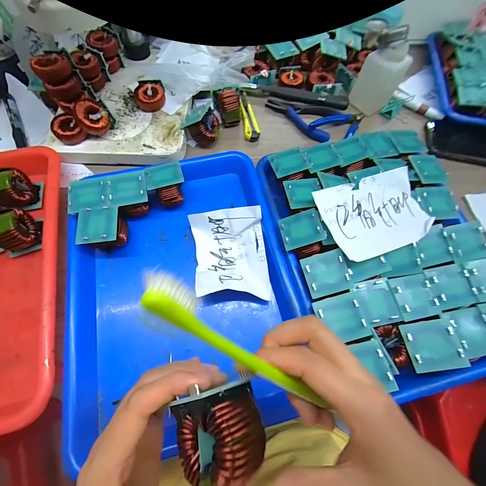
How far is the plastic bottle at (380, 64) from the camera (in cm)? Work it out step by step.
Edge pixels: (409, 26), (356, 110)
Physical span across the line of sight: about 16.2 cm
Apparent span = sqrt((409 - 356)^2 + (110 - 26)^2) = 99 px
Focal length: about 250 px
Depth = focal length * physical span / apparent span = 250 * 16.2 / 99 = 40.9 cm
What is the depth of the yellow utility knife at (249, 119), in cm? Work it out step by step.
Edge pixels: (243, 90), (251, 142)
Physical span across the line of sight: about 8.9 cm
Apparent span = sqrt((251 - 243)^2 + (142 - 90)^2) = 53 px
Depth = focal length * physical span / apparent span = 250 * 8.9 / 53 = 42.0 cm
